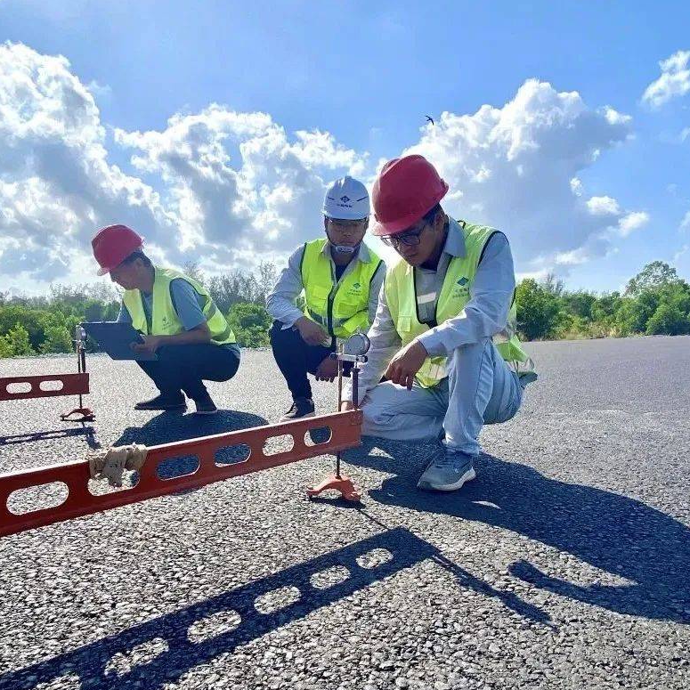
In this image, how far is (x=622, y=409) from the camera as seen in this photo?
5.06 metres

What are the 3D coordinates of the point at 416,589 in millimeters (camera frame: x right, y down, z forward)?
(230, 790, 1680)

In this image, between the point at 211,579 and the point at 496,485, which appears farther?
the point at 496,485

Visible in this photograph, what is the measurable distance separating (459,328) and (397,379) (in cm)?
39

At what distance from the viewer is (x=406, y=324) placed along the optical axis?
298 centimetres

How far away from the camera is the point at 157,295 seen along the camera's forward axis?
4267mm

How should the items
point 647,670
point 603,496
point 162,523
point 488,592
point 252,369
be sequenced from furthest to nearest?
point 252,369 → point 603,496 → point 162,523 → point 488,592 → point 647,670

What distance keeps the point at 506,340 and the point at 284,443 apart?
1.61m

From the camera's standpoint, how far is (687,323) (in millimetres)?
34019

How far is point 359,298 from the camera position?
411 centimetres

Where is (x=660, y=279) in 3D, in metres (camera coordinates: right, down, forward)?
(33.71, -7.06, 55.55)

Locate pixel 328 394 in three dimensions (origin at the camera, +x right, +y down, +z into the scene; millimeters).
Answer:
(-188, 553, 5758)

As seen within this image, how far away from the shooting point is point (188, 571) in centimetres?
180

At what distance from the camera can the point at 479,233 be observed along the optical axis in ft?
9.10

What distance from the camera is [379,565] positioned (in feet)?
6.03

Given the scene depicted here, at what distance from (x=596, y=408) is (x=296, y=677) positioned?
4614 millimetres

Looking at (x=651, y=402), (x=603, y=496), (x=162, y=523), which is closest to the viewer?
(x=162, y=523)

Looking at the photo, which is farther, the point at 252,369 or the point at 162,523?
the point at 252,369

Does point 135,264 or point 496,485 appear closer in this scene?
point 496,485

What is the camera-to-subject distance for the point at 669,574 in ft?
5.99

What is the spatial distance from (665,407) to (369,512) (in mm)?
4156

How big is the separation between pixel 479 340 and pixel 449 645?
151cm

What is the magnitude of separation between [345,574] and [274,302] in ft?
9.23
